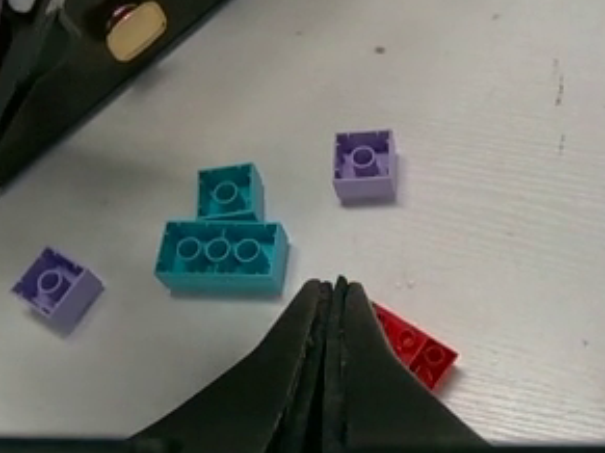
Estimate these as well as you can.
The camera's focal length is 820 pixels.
need width of the teal plastic brick @ (208,256)
(in inches) Use a full sentence.
The width of the teal plastic brick @ (208,256) is 1.5 inches.
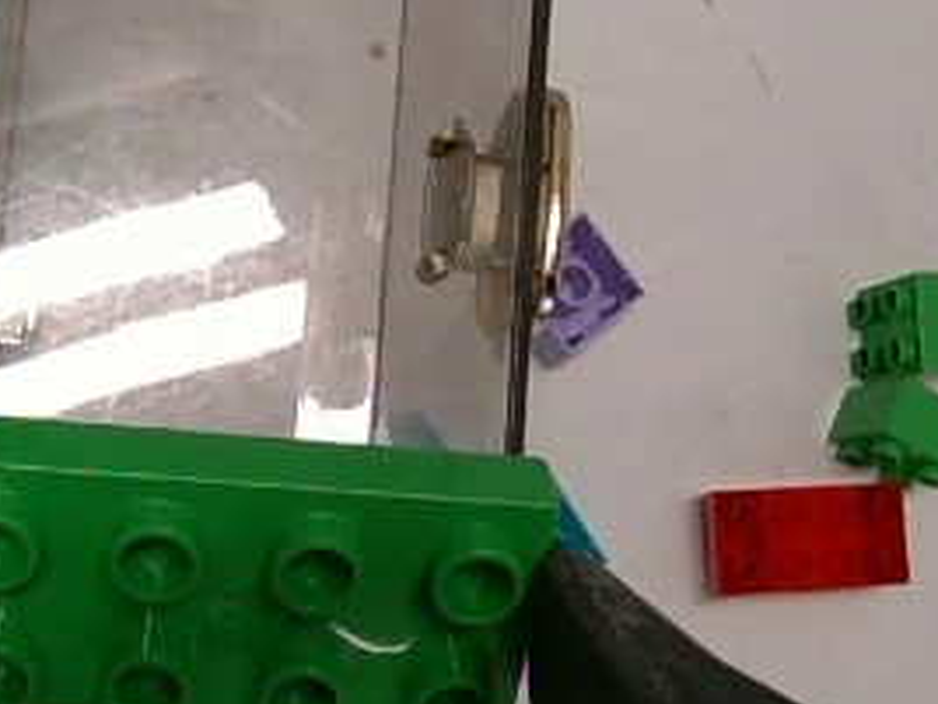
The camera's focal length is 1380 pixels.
need width of the red lego @ (792,534)
(in inches) Use a full sentence.
The width of the red lego @ (792,534) is 1.2 inches.
